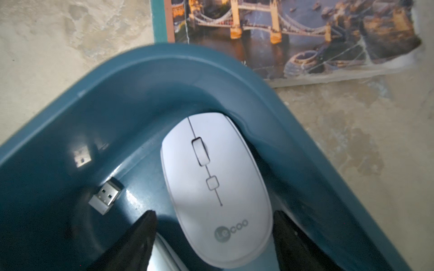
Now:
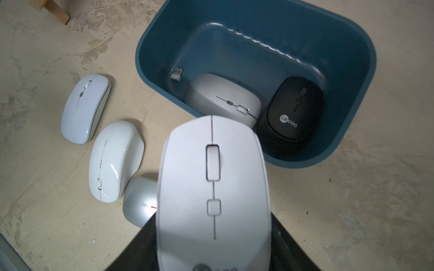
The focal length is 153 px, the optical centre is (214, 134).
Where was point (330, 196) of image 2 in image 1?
out of view
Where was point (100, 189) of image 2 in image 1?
out of view
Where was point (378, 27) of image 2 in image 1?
out of view
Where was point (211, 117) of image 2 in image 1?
moved
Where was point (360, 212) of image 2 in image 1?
out of view
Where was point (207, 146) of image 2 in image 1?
moved
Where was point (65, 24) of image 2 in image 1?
out of view
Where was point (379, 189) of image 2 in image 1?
out of view
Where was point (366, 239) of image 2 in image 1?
out of view
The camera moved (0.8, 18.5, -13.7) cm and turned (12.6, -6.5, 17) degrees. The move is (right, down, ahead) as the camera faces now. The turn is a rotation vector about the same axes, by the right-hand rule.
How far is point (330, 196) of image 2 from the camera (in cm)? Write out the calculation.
Match in image 1: out of view, so can't triangulate
Depth ≈ 18.9 cm
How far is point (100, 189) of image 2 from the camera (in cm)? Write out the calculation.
Match in image 1: out of view, so can't triangulate
Depth ≈ 21.2 cm
